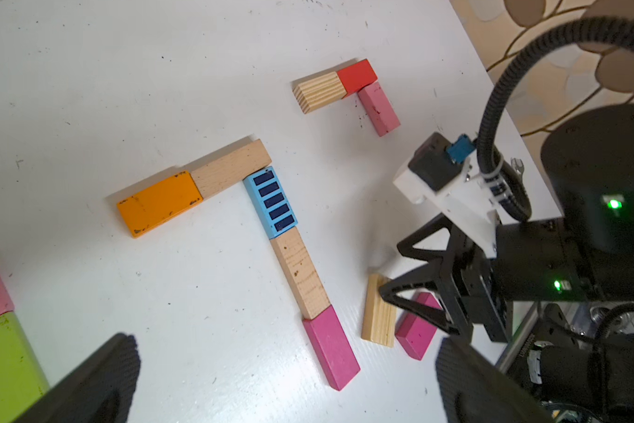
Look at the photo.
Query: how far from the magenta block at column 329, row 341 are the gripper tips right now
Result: 0.201 m, roughly.
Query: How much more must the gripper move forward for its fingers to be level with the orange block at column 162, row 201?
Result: Roughly 0.146 m.
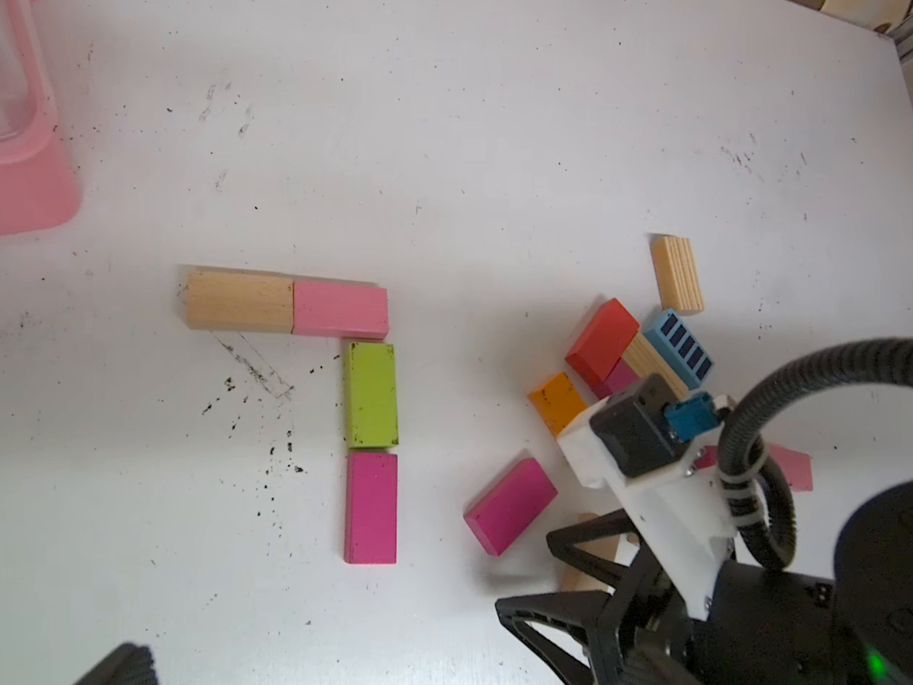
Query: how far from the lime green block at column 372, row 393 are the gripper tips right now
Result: 0.206 m, roughly.
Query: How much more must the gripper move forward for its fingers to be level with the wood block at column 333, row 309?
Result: Roughly 0.225 m.
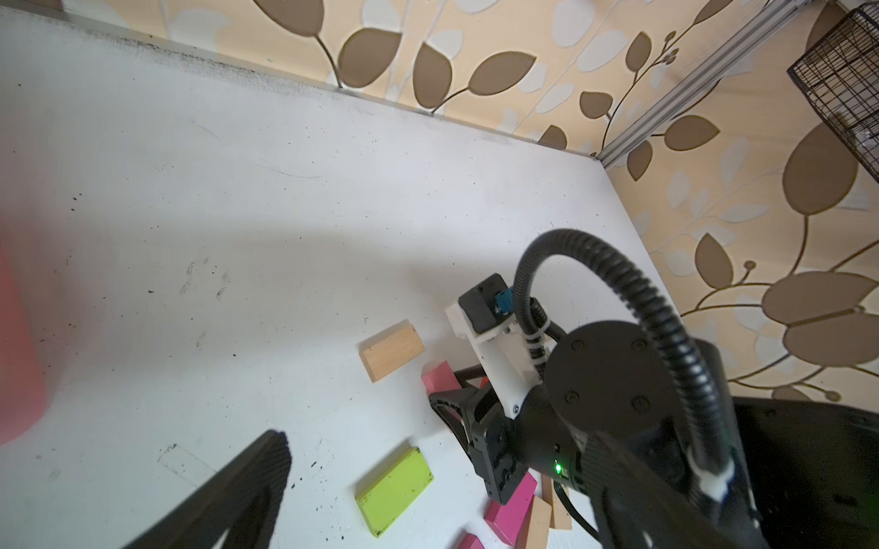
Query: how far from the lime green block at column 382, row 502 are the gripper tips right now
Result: 0.195 m, roughly.
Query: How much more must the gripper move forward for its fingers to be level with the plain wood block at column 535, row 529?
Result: Roughly 0.096 m.
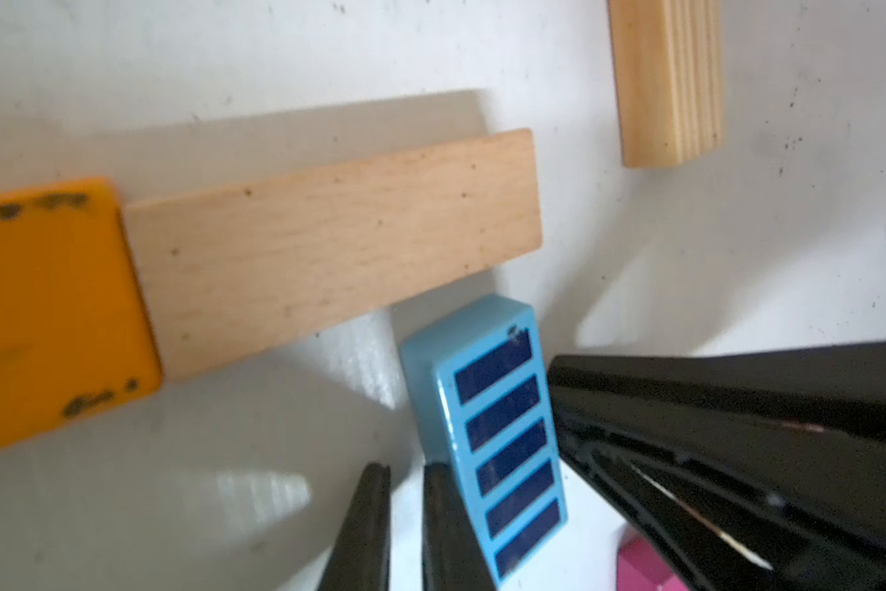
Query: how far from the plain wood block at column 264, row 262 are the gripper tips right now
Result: 0.059 m, roughly.
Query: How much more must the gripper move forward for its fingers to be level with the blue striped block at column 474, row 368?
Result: Roughly 0.005 m.
